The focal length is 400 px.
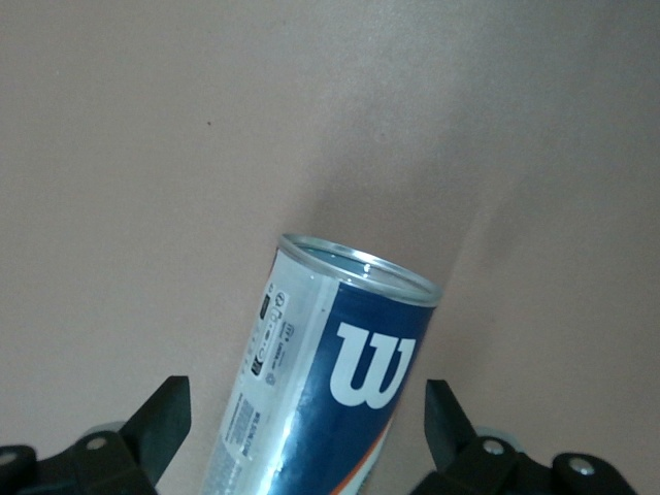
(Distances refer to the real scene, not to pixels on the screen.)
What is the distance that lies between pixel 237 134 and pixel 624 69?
7.71 inches

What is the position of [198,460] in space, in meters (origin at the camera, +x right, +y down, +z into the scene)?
(-0.080, 0.125, 0.237)

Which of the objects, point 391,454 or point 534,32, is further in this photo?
point 391,454

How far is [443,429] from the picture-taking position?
0.125 metres

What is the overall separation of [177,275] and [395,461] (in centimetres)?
16.2

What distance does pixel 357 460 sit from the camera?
0.158 meters

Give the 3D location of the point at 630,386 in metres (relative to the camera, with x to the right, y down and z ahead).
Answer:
(0.157, 0.071, 0.210)

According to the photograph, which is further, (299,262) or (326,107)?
(326,107)

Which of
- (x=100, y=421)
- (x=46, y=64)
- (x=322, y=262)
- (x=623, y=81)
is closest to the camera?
(x=322, y=262)

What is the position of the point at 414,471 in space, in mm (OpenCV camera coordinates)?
(46, 125, 226)

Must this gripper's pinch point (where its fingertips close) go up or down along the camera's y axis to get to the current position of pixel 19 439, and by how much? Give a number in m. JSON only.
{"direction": "down", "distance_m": 0.054}

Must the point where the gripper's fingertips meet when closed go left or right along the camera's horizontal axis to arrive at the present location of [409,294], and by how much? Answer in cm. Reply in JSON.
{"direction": "right", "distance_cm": 3.9}

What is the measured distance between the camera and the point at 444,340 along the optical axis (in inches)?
8.49

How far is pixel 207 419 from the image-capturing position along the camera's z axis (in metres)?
0.233

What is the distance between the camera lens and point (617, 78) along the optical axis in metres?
0.194

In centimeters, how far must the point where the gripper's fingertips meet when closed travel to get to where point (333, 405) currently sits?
1.8

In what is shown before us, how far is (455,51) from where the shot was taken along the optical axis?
0.199m

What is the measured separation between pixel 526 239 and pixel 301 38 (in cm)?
15.6

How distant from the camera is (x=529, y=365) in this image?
0.699ft

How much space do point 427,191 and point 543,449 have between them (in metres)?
0.155

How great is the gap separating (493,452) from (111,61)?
0.822ft

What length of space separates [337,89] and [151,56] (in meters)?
0.103

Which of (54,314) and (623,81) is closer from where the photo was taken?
(623,81)

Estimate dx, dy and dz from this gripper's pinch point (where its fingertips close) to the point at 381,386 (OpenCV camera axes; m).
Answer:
(0.029, -0.010, -0.011)

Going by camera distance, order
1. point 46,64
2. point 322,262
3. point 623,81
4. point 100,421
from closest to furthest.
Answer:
point 322,262, point 623,81, point 46,64, point 100,421

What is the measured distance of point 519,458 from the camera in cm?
10.2

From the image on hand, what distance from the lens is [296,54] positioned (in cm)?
20.6
